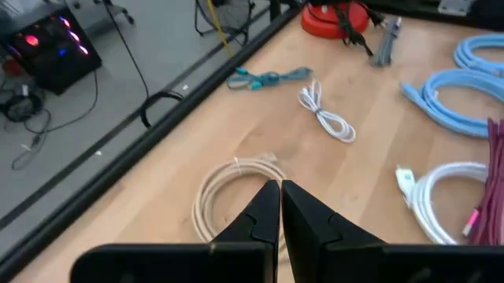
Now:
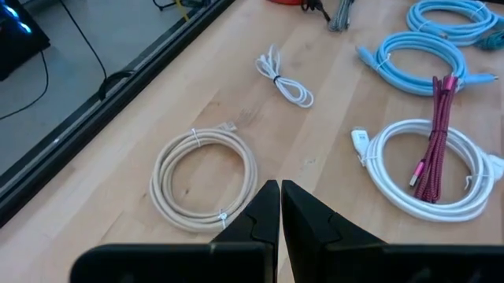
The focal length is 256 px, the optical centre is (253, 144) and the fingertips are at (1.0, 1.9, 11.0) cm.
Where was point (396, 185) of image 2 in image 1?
[446, 232]
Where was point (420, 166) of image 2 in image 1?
[475, 214]
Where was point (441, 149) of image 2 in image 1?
[500, 198]
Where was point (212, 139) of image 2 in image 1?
[253, 169]
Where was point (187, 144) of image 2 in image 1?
[229, 172]
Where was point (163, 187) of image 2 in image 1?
[204, 212]
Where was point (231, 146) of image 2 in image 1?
[272, 177]
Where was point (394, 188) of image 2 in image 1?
[446, 236]
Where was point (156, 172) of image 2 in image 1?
[198, 198]
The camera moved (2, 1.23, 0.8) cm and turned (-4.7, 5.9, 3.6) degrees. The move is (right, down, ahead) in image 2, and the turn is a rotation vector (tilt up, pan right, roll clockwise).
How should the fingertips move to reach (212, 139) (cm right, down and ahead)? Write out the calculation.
In image 1: (253, 169)
Lens distortion: small
Without the rotation = (253, 169) rotated by (4.7, -5.9, -3.6) degrees = (228, 149)
Disparity in x = 228 − 212 = 16 px
Pixels from centre = 228 − 253 = -25 px
Depth = (focal length × move right − pixels from centre × move ahead) ÷ disparity = (256 × 2 − (-25) × 0.8) ÷ 16 = (512 − (-20)) ÷ 16 = 532 ÷ 16 = 33.2 cm
Right of the camera = (x − centre x) × depth ÷ focal length = (212 − 253) × 33.2 ÷ 256 = -5.3 cm
Down from the camera = (y − centre y) × depth ÷ focal length = (139 − 144) × 33.2 ÷ 256 = -0.6 cm
Offset = (right, down, depth) − fingertips = (-5.3, -0.6, 33.2) − (1.0, 1.9, 11.0) = (-6.3, -2.5, 22.2) cm
Between the fingers? no
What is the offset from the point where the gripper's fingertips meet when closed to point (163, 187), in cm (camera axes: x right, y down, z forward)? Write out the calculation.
In image 1: (204, 212)
Lens distortion: small
Without the rotation = (204, 212) rotated by (4.7, -5.9, -3.6) degrees = (181, 195)
Disparity in x = 181 − 163 = 18 px
Pixels from centre = 181 − 253 = -72 px
Depth = (focal length × move right − pixels from centre × move ahead) ÷ disparity = (256 × 2 − (-72) × 0.8) ÷ 18 = (512 − (-57.6)) ÷ 18 = 569.6 ÷ 18 = 31.6 cm
Right of the camera ≈ -11.3 cm
Down from the camera ≈ 5.3 cm
Offset = (right, down, depth) − fingertips = (-11.3, 5.3, 31.6) − (1.0, 1.9, 11.0) = (-12.3, 3.4, 20.6) cm
Between the fingers? no
